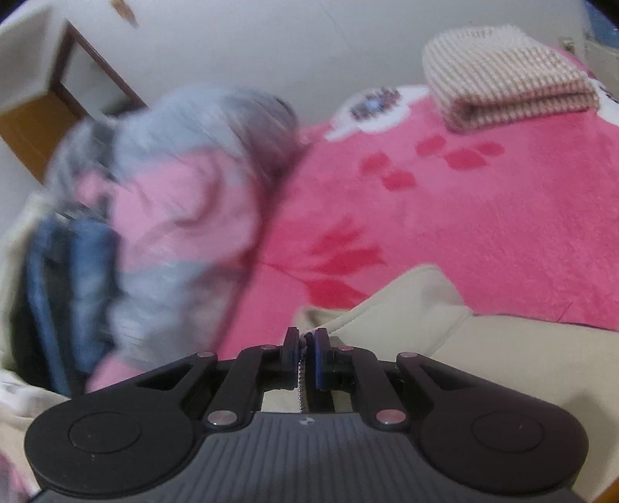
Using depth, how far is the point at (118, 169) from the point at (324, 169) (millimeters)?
about 396mm

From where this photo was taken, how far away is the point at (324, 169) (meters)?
about 0.464m

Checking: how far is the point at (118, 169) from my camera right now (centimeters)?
about 45.3cm

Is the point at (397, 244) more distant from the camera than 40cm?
no

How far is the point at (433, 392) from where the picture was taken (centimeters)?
about 6.8cm

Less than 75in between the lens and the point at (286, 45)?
yes

